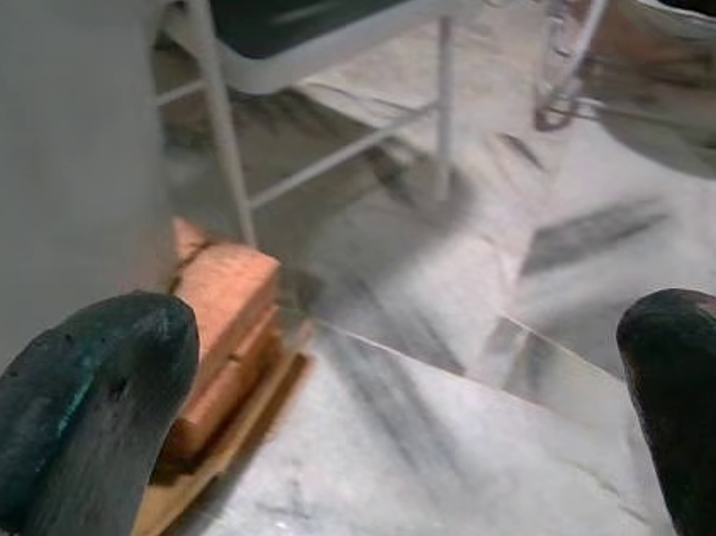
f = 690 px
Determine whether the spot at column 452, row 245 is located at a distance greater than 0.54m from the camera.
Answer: Yes.
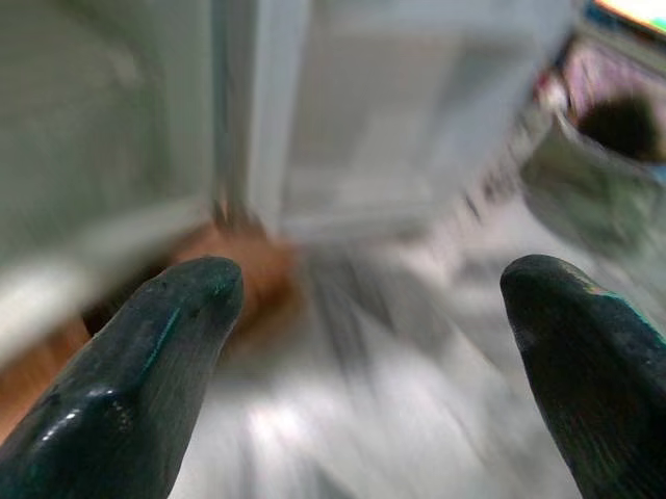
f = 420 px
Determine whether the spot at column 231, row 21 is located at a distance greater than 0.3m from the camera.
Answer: Yes.
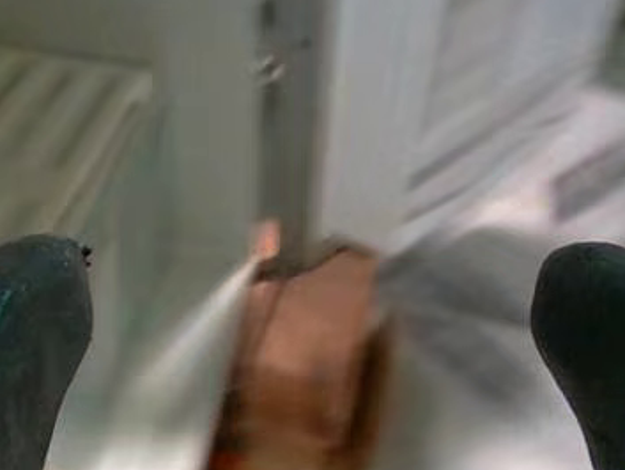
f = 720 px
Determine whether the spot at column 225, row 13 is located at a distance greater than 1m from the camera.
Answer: No.
